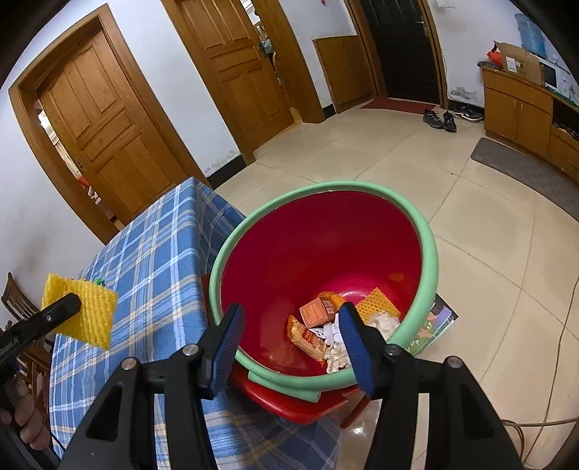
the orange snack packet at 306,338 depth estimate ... 14.3 inches.
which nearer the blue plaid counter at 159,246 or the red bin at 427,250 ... The red bin.
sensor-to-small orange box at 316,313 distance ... 15.4 inches.
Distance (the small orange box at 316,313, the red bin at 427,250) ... 10.5 inches.
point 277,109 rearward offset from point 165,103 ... 34.6 inches.
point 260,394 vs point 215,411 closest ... Point 215,411.
